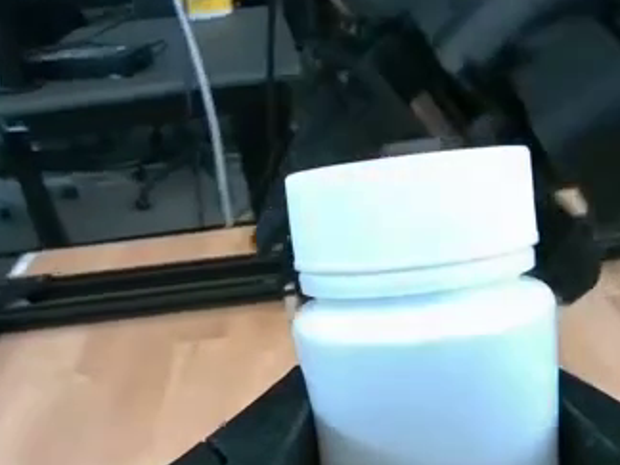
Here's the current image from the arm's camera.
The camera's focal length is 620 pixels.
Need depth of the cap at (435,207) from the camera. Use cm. 7.7 centimetres.
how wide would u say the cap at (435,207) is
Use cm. 1.4 centimetres.
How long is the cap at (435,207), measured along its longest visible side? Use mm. 33 millimetres.
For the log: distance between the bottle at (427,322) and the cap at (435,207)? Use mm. 14 millimetres.
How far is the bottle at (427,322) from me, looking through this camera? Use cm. 7.8 centimetres.
